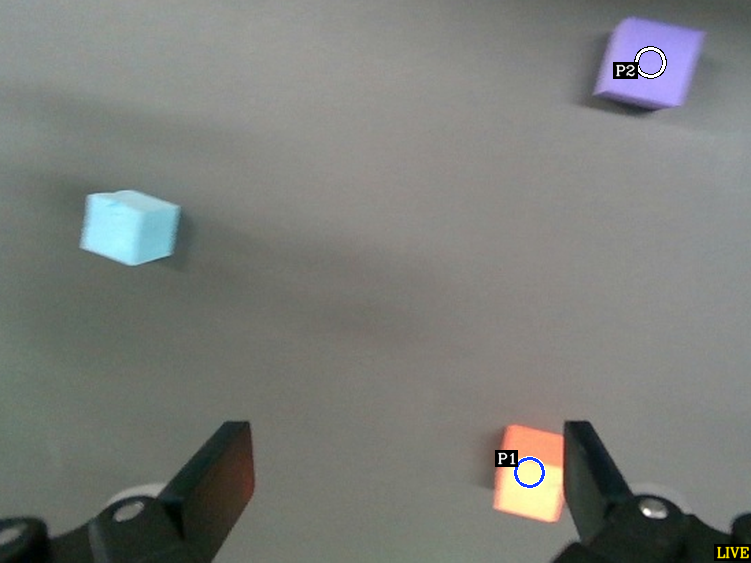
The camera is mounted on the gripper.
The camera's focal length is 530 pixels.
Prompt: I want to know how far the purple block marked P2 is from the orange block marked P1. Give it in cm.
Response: 39.9 cm

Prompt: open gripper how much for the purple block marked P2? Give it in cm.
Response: 7.6 cm

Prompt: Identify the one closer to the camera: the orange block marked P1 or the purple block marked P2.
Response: the purple block

